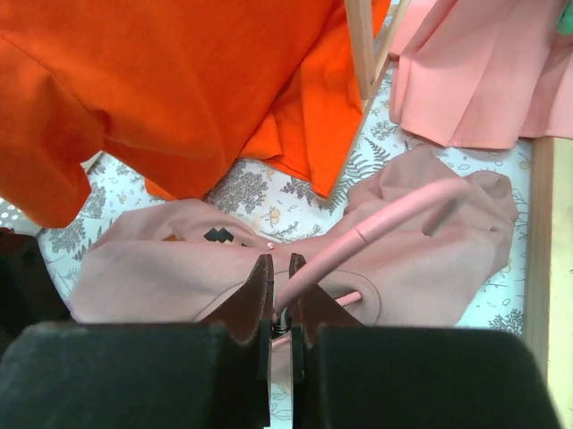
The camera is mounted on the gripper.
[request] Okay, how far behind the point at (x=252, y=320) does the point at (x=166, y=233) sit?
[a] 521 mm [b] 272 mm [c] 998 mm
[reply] b
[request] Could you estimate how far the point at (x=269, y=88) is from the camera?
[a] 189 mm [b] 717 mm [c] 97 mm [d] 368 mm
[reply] d
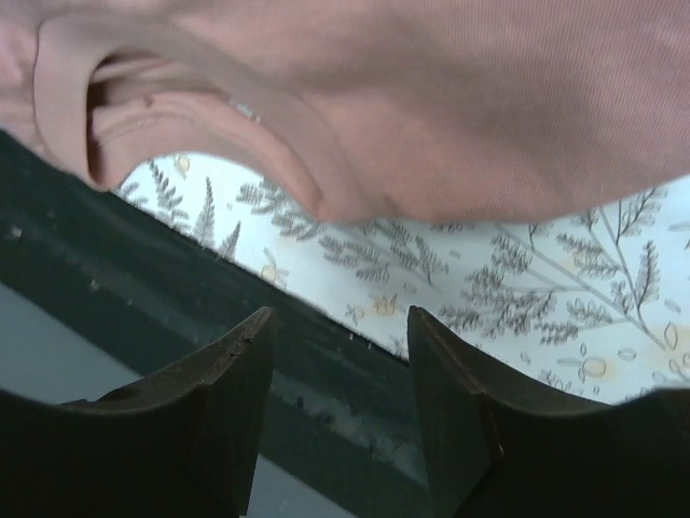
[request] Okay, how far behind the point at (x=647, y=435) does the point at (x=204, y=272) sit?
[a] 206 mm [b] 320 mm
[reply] a
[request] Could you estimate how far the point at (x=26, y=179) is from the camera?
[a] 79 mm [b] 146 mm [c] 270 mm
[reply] c
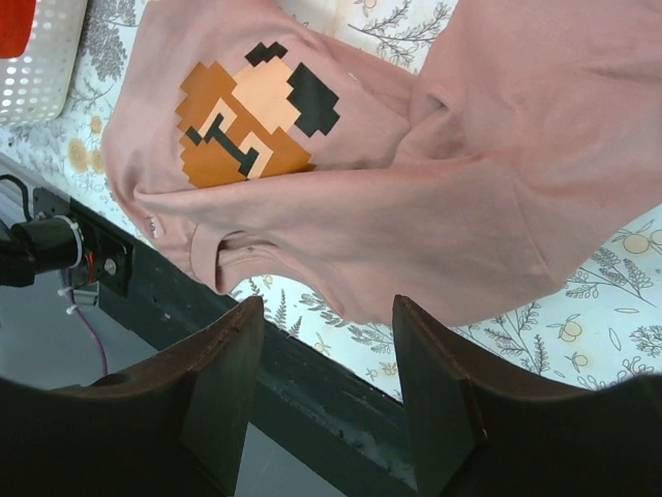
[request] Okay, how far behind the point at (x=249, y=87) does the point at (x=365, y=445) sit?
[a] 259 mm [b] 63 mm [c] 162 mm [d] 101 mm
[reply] d
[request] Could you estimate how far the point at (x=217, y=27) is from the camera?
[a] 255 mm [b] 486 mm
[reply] a
